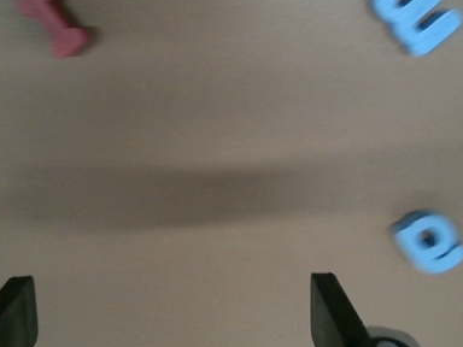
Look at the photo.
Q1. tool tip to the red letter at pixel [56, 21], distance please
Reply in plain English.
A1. Right now, the red letter at pixel [56, 21] is 12.0 centimetres from the gripper tips.

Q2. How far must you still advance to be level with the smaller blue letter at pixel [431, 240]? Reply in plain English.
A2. Moving straight along its axis, the tool tip reaches the level of the smaller blue letter at pixel [431, 240] after 6.3 centimetres.

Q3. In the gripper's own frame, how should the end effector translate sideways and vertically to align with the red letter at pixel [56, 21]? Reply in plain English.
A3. To center the red letter at pixel [56, 21] on the tool axis, the gripper moves 5.4 centimetres to the left and 9.4 centimetres up.

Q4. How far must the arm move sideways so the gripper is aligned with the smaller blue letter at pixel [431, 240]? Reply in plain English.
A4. The arm's lateral step to align the jaws with the smaller blue letter at pixel [431, 240] is 12.3 centimetres to the right.

